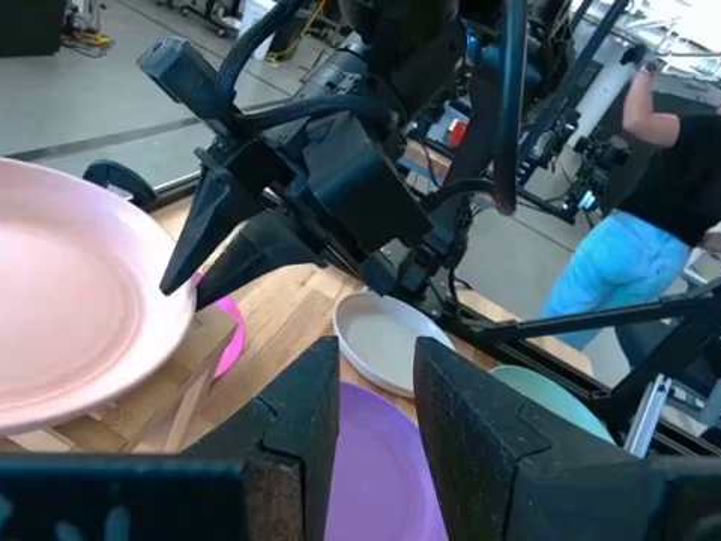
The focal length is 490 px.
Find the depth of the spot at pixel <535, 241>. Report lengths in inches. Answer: Somewhere near 179.5 inches.
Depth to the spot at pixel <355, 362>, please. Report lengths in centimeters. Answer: Somewhere near 58.5 centimeters.
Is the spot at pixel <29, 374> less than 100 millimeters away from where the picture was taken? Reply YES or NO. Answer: NO.
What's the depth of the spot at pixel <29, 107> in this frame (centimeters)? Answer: Somewhere near 260.1 centimeters.
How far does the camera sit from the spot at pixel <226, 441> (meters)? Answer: 0.059 meters from the camera.
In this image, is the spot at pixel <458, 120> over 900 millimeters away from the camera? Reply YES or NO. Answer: YES.
